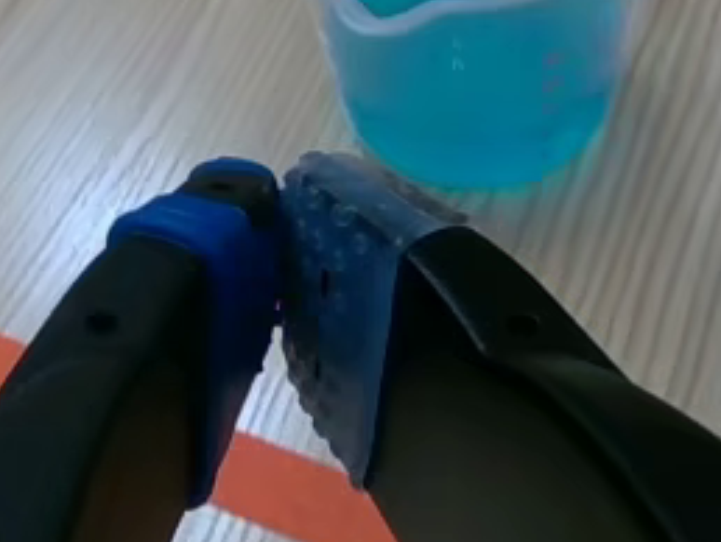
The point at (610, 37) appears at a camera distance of 27 cm.
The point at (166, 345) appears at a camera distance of 9 cm.
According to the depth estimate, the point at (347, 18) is 25 cm from the camera.
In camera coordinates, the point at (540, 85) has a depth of 27 cm.
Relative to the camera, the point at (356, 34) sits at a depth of 26 cm.
